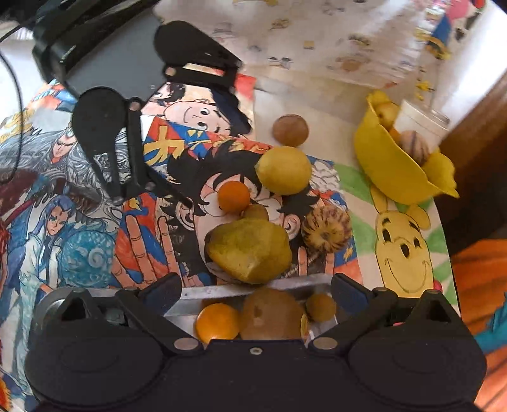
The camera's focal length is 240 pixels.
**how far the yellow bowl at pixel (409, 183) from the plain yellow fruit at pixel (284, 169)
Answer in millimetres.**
Estimated: 190 mm.

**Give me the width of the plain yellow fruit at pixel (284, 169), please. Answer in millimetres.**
Around 56 mm, I'd say.

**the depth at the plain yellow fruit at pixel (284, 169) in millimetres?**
Depth: 239 mm.

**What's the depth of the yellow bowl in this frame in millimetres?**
280 mm.

